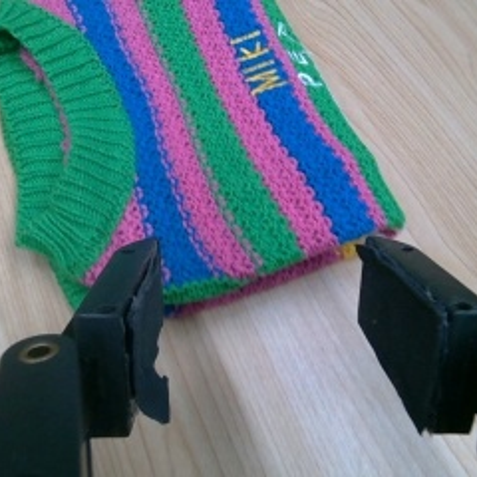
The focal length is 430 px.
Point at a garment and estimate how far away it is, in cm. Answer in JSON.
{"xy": [183, 144], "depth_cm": 16.0}
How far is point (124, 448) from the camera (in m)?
0.131
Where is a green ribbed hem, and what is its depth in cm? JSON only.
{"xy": [76, 185], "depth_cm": 14.7}
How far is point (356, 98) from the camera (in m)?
0.218
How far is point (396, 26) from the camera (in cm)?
25.0
